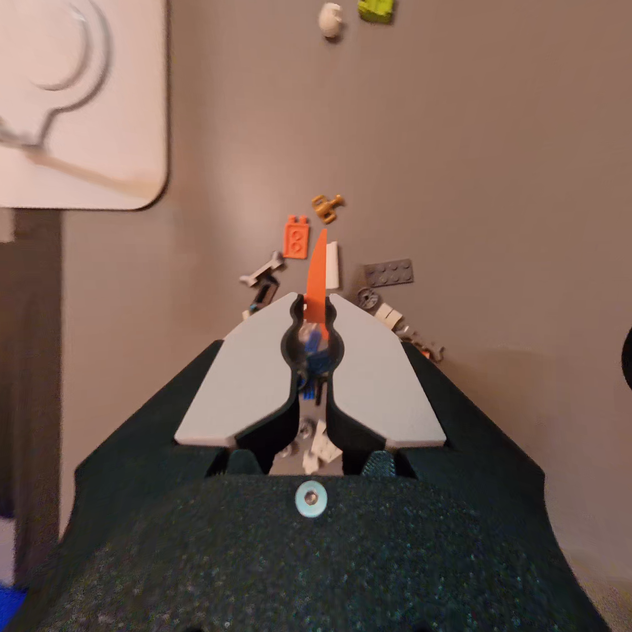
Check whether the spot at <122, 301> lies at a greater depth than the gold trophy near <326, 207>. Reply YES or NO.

YES

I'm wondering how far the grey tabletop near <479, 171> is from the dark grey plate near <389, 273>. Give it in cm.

8.8 centimeters

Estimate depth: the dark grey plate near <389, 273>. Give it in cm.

18.7 centimeters

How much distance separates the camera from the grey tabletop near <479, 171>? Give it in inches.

7.0 inches

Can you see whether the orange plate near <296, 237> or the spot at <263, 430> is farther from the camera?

the orange plate near <296, 237>

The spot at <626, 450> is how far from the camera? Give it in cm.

18.0 centimeters

